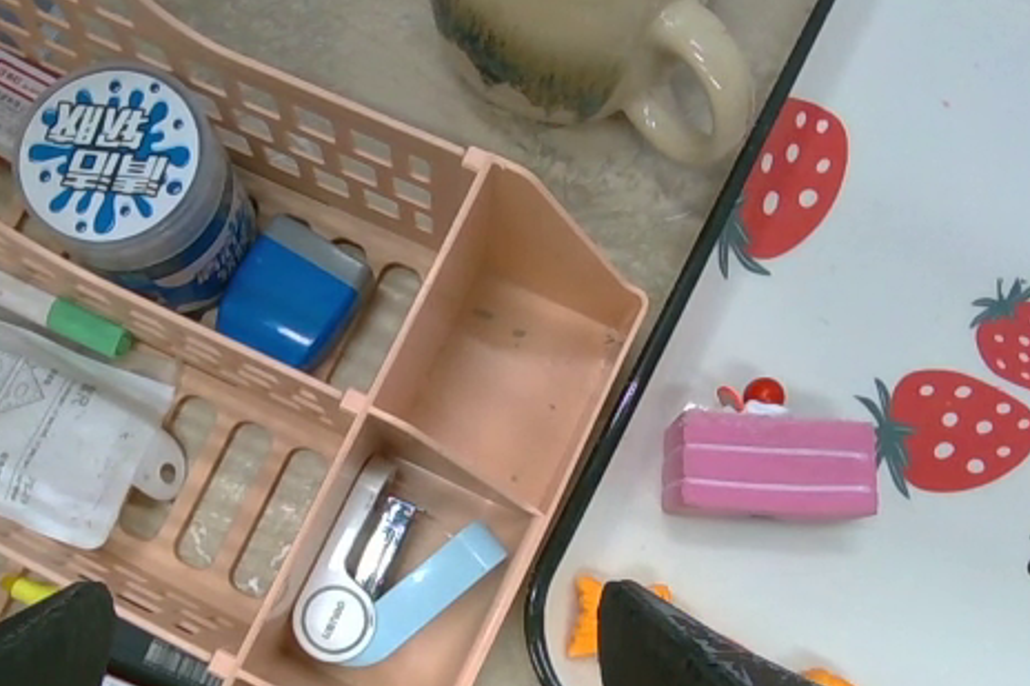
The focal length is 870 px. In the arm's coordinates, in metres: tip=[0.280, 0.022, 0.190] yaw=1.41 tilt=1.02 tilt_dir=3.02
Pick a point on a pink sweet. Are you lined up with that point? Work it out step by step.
Pink sweet: pixel (731, 465)
Going straight down, the gripper lands at: (390, 611)
Error right in the image ≈ 0.114 m
Error up in the image ≈ 0.049 m
Image right, in the arm's axes = (cos(yaw), sin(yaw)) = (cos(1.41), sin(1.41)) = (0.160, 0.987)
Image up, in the arm's axes = (-sin(yaw), cos(yaw)) = (-0.987, 0.160)
Move = error right × image right + error up × image up = 0.114 × (0.160, 0.987) + 0.049 × (-0.987, 0.160) = (-0.030, 0.120) m
New position = tip + move = (0.280, 0.022) + (-0.030, 0.120) = (0.250, 0.142) m
Distance to move = √((-0.030)² + 0.120²) = 0.124 m
Lined up (within 0.02 m)? 0.124 ≥ 0.02, so no
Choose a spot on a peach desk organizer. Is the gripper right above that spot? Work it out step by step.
Peach desk organizer: pixel (480, 365)
Going straight down, the gripper lands at: (390, 611)
Error right in the image ≈ 0.031 m
Error up in the image ≈ 0.093 m
Image right, in the arm's axes = (cos(yaw), sin(yaw)) = (cos(1.41), sin(1.41)) = (0.160, 0.987)
Image up, in the arm's axes = (-sin(yaw), cos(yaw)) = (-0.987, 0.160)
Move = error right × image right + error up × image up = 0.031 × (0.160, 0.987) + 0.093 × (-0.987, 0.160) = (-0.087, 0.045) m
New position = tip + move = (0.280, 0.022) + (-0.087, 0.045) = (0.193, 0.067) m
Distance to move = √((-0.087)² + 0.045²) = 0.098 m
Lined up (within 0.02 m)? 0.098 ≥ 0.02, so no
